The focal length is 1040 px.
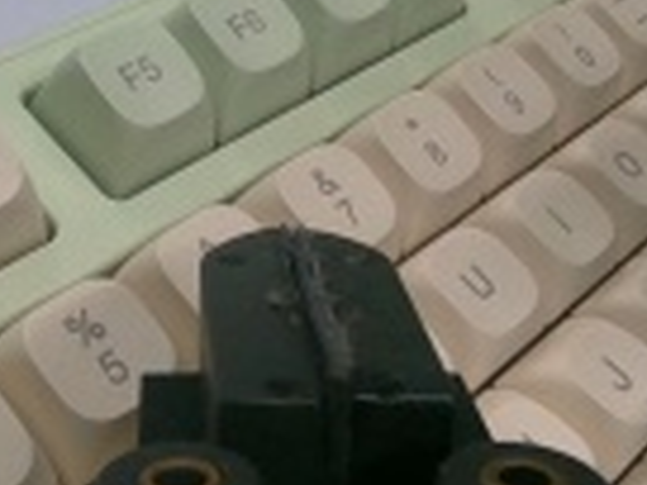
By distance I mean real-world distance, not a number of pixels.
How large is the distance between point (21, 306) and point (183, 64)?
39mm

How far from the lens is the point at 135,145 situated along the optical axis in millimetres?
125

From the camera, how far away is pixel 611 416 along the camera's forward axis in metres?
0.127

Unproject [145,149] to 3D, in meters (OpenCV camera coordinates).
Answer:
(-0.022, -0.011, 0.127)

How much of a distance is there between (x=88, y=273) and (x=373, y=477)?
0.055 meters

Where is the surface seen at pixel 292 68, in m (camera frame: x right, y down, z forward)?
(-0.005, -0.023, 0.142)

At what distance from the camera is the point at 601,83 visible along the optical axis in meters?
0.163

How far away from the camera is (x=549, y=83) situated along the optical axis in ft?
0.531

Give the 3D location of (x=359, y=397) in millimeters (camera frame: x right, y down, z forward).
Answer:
(2, 11, 74)

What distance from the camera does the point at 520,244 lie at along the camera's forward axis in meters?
0.140

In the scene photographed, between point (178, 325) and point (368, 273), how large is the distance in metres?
0.030

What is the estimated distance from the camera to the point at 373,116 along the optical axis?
0.140 meters

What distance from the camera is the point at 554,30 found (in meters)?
0.166

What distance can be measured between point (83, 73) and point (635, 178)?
8.0 cm

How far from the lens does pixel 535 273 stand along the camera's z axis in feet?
0.460

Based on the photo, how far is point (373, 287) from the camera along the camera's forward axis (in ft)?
0.285

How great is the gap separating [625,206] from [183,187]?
2.51 inches

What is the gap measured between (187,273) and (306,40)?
4.7 centimetres
